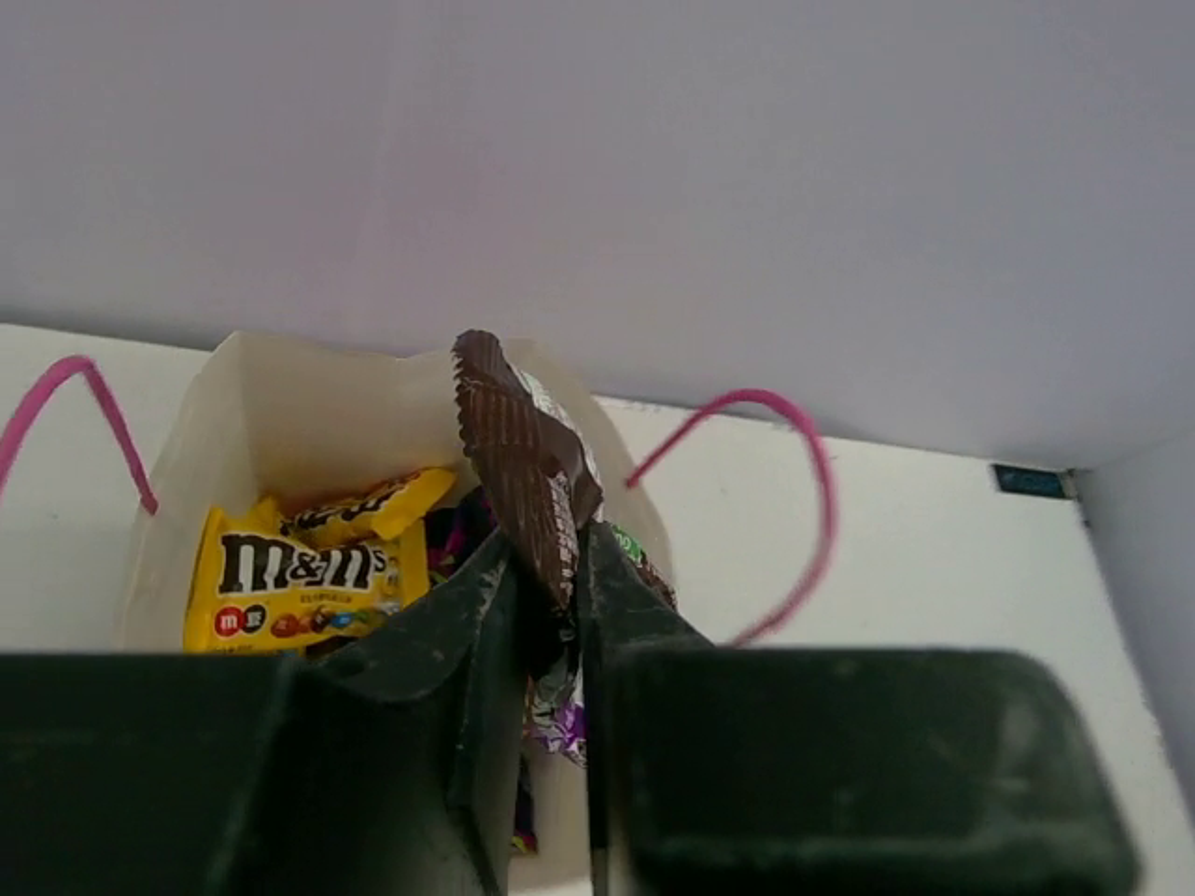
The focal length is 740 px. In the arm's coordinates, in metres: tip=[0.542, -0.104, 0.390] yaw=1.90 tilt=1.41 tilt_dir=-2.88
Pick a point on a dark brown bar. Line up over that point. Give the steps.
Dark brown bar: pixel (520, 458)
Where the gripper would land: (557, 537)
Offset right in the picture ≈ -0.017 m
Offset up in the picture ≈ -0.001 m
Picture right, in the arm's axes = (cos(yaw), sin(yaw)) = (cos(1.90), sin(1.90)) = (-0.323, 0.946)
Picture up, in the arm's axes = (-sin(yaw), cos(yaw)) = (-0.946, -0.323)
Move = offset right × picture right + offset up × picture up = -0.017 × (-0.323, 0.946) + (-0.001) × (-0.946, -0.323) = (0.006, -0.016) m
Goal = tip + move = (0.542, -0.104) + (0.006, -0.016) = (0.548, -0.120) m
Length of the move = √(0.006² + (-0.016)²) = 0.017 m
Lined up already (within 0.02 m)? 0.017 < 0.02, so yes
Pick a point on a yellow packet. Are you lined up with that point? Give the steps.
Yellow packet: pixel (301, 570)
Where the gripper would land: (557, 537)
Offset right in the picture ≈ -0.049 m
Offset up in the picture ≈ 0.055 m (as if seen from straight overhead; perspective puts the point's pixel below the landing spot)
Picture right, in the arm's axes = (cos(yaw), sin(yaw)) = (cos(1.90), sin(1.90)) = (-0.323, 0.946)
Picture up, in the arm's axes = (-sin(yaw), cos(yaw)) = (-0.946, -0.323)
Move = offset right × picture right + offset up × picture up = -0.049 × (-0.323, 0.946) + 0.055 × (-0.946, -0.323) = (-0.036, -0.064) m
Goal = tip + move = (0.542, -0.104) + (-0.036, -0.064) = (0.506, -0.168) m
Length of the move = √((-0.036)² + (-0.064)²) = 0.073 m
Lined up (within 0.02 m)? 0.073 ≥ 0.02, so no
